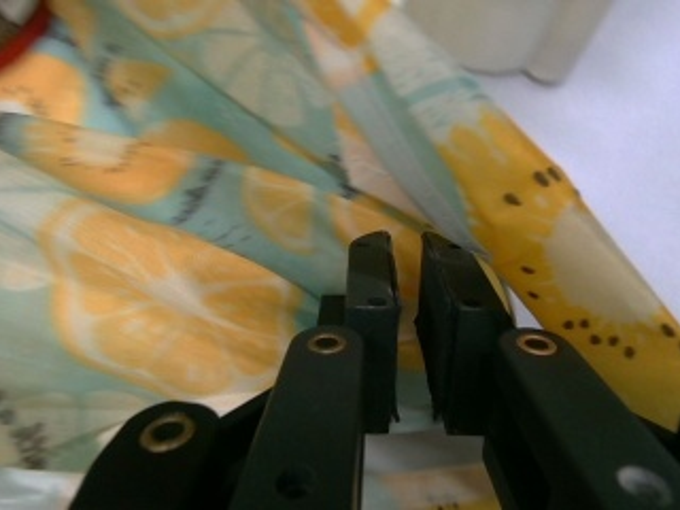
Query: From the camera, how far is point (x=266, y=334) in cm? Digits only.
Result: 9.6
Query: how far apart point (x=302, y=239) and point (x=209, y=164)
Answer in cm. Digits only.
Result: 2.9
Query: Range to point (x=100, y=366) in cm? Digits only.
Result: 9.2
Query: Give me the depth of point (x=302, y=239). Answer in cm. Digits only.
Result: 10.0
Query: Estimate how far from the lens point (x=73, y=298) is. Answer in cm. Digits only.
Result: 9.5
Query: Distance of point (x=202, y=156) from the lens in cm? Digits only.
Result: 11.0
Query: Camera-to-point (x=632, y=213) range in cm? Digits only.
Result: 12.6
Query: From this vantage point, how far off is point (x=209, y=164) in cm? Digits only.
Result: 10.7
